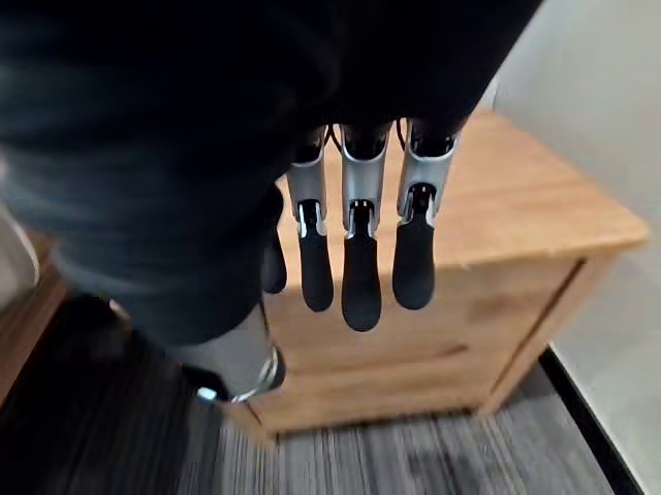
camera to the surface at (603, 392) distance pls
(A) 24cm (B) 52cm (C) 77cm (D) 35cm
B
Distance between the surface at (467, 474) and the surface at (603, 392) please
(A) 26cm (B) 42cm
A
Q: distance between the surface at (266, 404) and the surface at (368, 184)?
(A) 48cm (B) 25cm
A
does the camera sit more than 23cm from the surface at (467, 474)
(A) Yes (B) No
A
